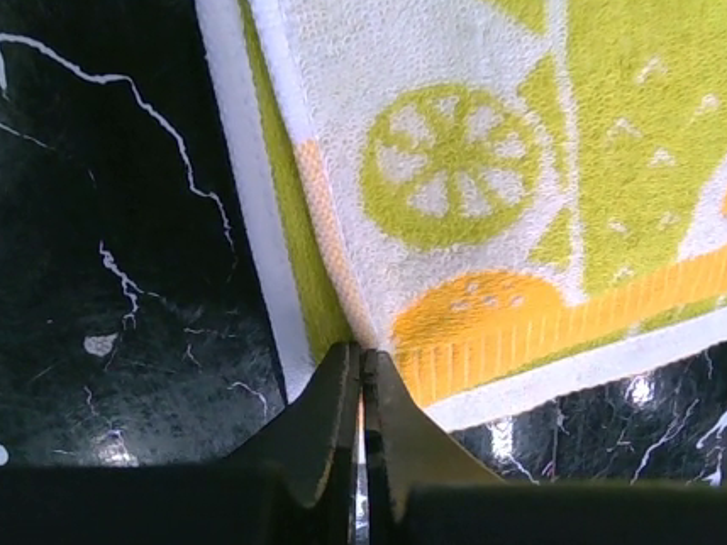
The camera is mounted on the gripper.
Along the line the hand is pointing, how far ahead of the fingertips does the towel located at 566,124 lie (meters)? 0.031
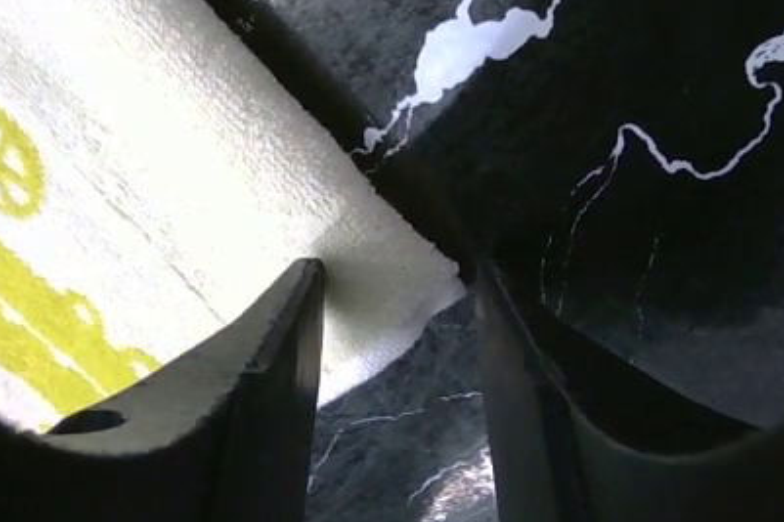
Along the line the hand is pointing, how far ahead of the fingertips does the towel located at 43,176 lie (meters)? 0.039
